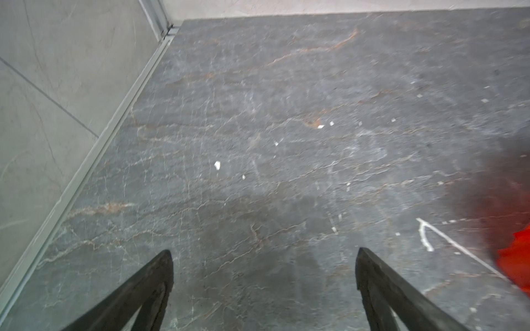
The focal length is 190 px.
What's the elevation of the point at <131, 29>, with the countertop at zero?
Measured up from the countertop, the point at <131, 29> is at 0.017 m.
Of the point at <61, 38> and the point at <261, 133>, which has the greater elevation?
The one that's higher is the point at <61, 38>.
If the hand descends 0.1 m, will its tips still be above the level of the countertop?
nope
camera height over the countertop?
The camera is 0.178 m above the countertop.
